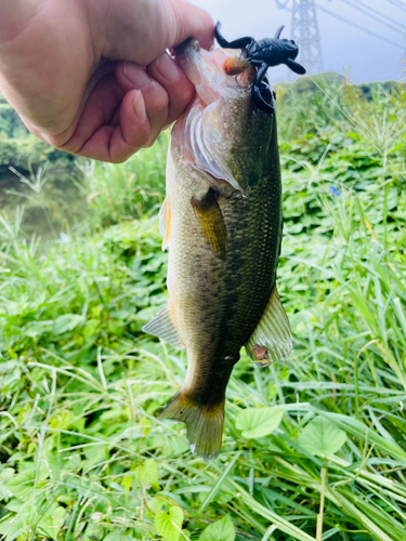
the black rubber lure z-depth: 26.2 cm.
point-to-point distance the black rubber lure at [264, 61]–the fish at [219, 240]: 10.6 cm.
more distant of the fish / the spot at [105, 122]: The spot at [105, 122].
